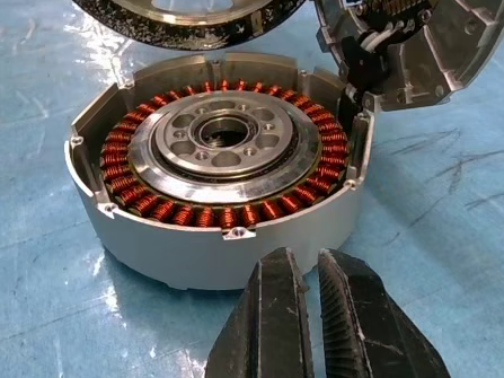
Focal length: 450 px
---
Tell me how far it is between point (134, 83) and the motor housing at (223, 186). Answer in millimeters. Roughly 60 millimeters.
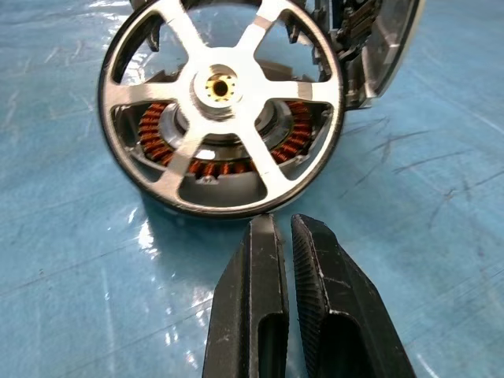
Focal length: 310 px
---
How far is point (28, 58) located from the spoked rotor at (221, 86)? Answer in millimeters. Roughly 240 millimeters.
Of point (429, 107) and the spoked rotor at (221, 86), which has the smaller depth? The spoked rotor at (221, 86).
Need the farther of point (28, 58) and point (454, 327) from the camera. Point (28, 58).
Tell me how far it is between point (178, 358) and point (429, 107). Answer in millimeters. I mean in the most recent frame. Roughly 201 millimeters.
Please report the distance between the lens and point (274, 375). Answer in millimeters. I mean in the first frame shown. Roughly 60 millimeters.
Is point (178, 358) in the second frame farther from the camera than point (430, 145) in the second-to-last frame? No.
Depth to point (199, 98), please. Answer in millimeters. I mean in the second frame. Roughly 103 millimeters.
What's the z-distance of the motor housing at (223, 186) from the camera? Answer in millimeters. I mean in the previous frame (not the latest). Roughly 125 millimeters.
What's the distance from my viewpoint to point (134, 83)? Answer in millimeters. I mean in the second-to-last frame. Roughly 159 millimeters.
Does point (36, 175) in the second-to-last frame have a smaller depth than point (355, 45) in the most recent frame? No.
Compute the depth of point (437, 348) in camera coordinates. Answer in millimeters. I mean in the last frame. Roughly 99 millimeters.
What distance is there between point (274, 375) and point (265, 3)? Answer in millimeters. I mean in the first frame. Roughly 128 millimeters.
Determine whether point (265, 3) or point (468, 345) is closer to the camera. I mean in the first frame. Point (468, 345).
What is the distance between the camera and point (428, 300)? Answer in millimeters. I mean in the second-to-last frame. Roughly 129 millimeters.
